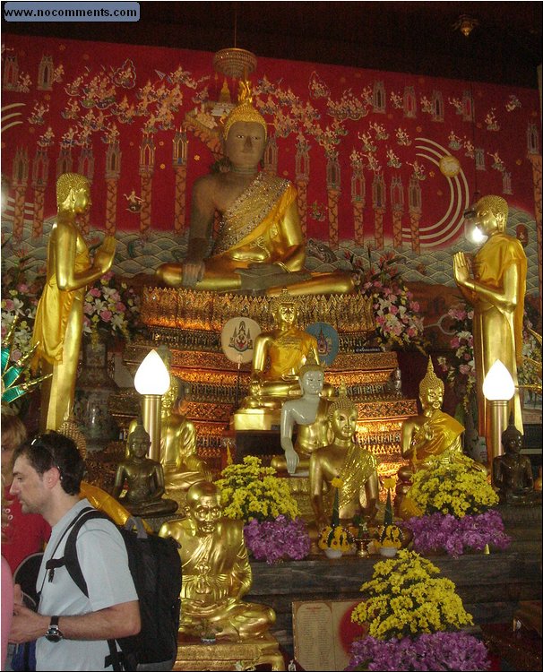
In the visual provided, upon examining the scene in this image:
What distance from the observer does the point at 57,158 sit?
707 centimetres

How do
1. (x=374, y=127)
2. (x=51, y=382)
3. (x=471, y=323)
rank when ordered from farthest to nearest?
(x=374, y=127), (x=471, y=323), (x=51, y=382)

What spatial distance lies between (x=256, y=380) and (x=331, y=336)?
2.60 feet

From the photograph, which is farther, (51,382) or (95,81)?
(95,81)

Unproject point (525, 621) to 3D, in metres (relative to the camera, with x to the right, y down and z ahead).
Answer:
(0.93, 1.05, 3.06)

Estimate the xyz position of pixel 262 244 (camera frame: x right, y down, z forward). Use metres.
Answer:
(-0.07, -0.74, 6.70)

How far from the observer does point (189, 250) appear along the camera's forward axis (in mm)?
6523

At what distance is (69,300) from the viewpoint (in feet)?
16.3

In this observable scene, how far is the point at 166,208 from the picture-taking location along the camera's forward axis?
729 centimetres

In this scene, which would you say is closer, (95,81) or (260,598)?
(260,598)

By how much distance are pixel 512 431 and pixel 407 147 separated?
13.9 ft

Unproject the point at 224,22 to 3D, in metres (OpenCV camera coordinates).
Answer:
(-0.43, -2.85, 7.59)

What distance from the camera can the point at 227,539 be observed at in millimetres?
3123

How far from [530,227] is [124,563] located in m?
6.91

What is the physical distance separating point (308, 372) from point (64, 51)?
4.30 m

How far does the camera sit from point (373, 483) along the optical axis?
13.7 feet

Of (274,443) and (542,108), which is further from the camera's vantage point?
(274,443)

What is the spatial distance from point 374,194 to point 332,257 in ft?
2.49

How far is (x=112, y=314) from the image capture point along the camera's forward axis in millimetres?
5867

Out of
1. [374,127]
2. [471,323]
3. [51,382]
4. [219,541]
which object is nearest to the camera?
[219,541]

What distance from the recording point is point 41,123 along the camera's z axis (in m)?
7.09

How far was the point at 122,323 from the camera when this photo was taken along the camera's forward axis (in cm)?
587

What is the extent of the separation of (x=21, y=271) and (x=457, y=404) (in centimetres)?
361
